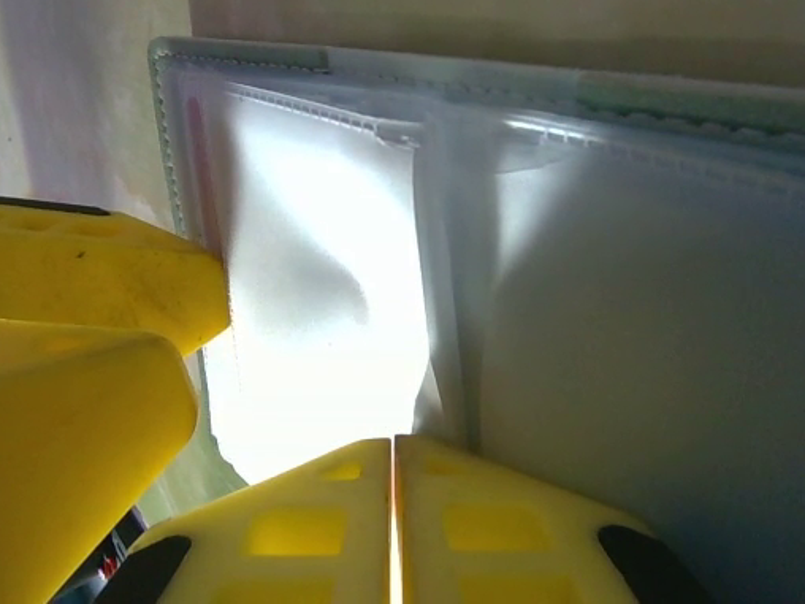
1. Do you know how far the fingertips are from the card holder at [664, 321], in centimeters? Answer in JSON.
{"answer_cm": 5.2}
